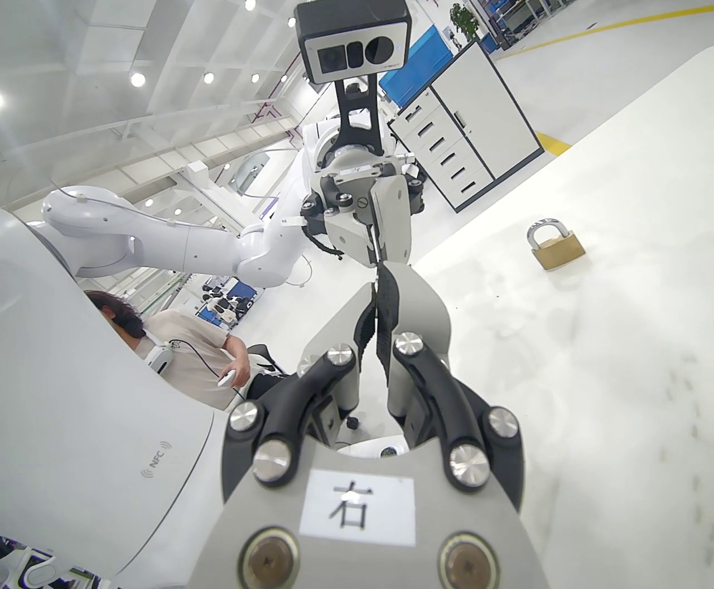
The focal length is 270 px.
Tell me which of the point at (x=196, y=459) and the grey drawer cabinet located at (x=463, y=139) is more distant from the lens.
The more distant is the grey drawer cabinet located at (x=463, y=139).

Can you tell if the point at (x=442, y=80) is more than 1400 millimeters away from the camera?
Yes

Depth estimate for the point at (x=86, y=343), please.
Estimated at 290 millimeters.

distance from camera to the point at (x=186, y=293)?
Looks like 4449 millimeters.

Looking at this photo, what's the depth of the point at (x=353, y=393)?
Its depth is about 90 millimeters.

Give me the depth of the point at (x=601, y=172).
About 337 millimeters from the camera.

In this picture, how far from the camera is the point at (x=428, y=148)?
2048 millimeters from the camera.

